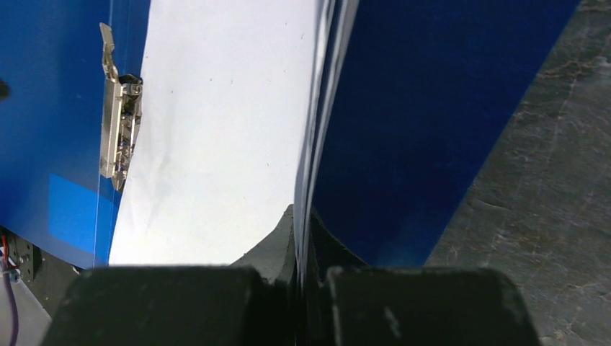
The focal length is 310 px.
### Determine whether the point at [499, 167] or the point at [343, 77] is closer to the camera.
point at [499, 167]

### Determine whether the point at [474, 192] is positioned at a distance of less than 260 millimetres from the camera. True or false?
True

### Please identify which of the point at [215, 128] and the point at [604, 176] is nearest the camera.
point at [604, 176]

### What's the camera's distance to the point at [328, 238]? Give it in mm. A rough figure will do. Digits only.
99

